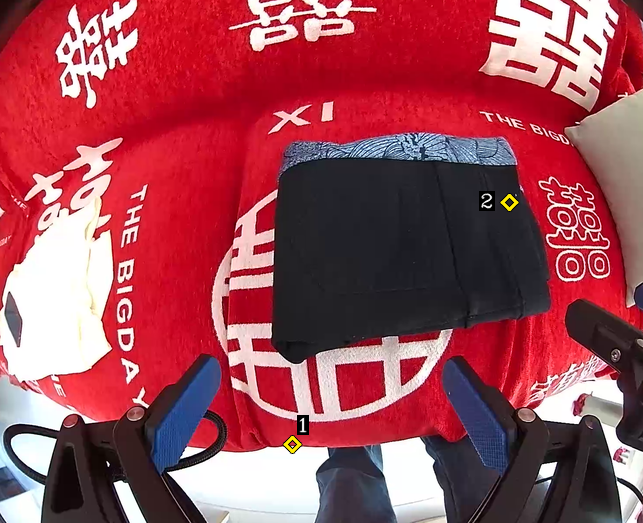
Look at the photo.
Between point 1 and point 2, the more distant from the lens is point 1.
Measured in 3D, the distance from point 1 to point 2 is 15.4 inches.
